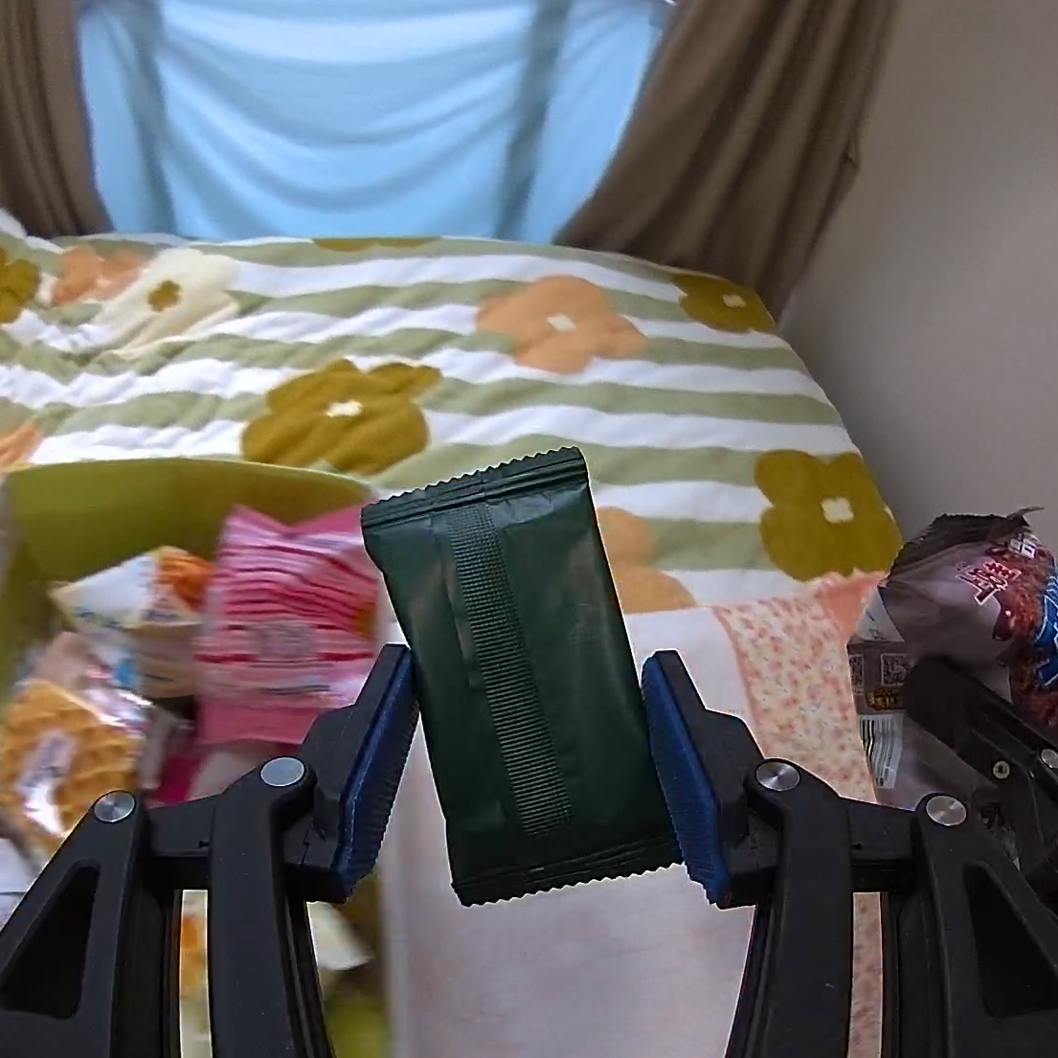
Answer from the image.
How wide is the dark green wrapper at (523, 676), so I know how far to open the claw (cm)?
4.2
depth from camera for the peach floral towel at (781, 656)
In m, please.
0.463
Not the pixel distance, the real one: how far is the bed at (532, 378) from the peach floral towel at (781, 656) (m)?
0.631
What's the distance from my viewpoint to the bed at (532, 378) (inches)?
37.3
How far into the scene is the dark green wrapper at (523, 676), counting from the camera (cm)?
10.8
